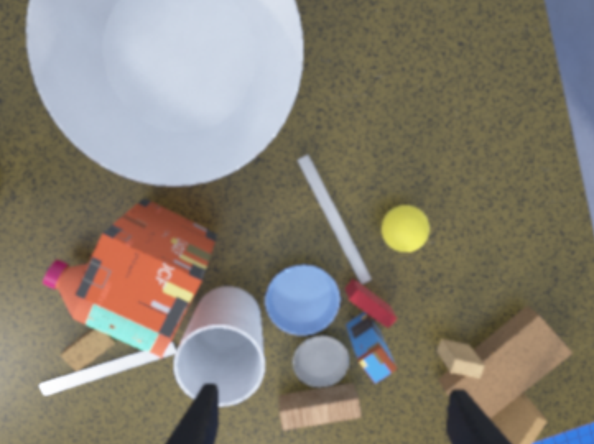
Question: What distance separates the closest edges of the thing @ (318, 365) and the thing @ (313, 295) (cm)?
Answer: 1.1

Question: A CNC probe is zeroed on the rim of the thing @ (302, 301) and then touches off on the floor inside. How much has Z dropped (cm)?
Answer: 1.6

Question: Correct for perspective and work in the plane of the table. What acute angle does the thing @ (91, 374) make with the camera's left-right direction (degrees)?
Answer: 18

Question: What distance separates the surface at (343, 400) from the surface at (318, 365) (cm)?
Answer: 5.0

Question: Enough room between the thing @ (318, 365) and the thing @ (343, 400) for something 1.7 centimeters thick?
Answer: no

